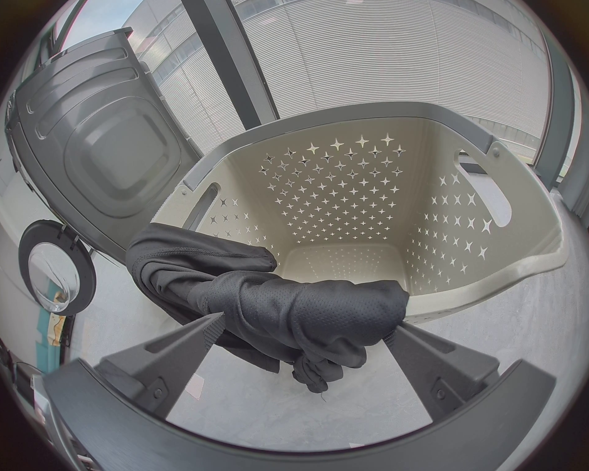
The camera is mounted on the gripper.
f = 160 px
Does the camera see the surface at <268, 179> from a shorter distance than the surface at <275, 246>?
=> yes
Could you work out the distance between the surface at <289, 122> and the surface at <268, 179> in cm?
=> It comes to 11.5cm.
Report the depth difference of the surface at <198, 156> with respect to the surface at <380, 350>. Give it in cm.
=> Around 17.9cm deeper.
